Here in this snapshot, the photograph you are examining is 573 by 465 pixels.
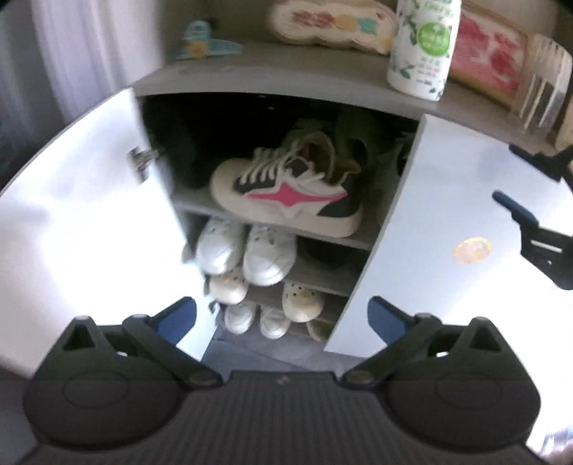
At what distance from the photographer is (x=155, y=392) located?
0.050 m

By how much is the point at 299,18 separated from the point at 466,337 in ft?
1.565

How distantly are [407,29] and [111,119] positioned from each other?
1.180 ft

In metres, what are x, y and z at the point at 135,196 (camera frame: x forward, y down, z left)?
(0.362, -0.067, 0.229)

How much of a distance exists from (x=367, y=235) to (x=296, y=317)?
335mm

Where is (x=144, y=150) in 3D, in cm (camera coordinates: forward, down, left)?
(34.6, -13.5, 21.0)

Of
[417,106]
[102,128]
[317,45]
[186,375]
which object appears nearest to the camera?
[186,375]

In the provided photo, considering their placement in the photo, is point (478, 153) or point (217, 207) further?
point (217, 207)

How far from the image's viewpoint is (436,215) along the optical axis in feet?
0.952

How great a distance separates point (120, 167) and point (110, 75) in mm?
133

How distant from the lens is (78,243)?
275 millimetres

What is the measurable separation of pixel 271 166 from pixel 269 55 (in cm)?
16.3

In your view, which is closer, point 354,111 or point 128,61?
point 128,61

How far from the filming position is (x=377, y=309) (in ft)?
0.399

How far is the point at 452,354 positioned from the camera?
2.41 inches

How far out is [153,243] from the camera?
437mm

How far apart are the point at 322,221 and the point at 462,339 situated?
0.315m

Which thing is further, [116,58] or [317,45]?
[317,45]

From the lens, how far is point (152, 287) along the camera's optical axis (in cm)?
46.3

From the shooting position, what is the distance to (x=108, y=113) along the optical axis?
25.7 cm

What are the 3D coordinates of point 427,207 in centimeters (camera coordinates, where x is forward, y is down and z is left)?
(28.5, -3.9, -17.1)

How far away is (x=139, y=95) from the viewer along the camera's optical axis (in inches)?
10.94

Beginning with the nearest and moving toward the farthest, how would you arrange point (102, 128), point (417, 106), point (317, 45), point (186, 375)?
point (186, 375) → point (417, 106) → point (102, 128) → point (317, 45)
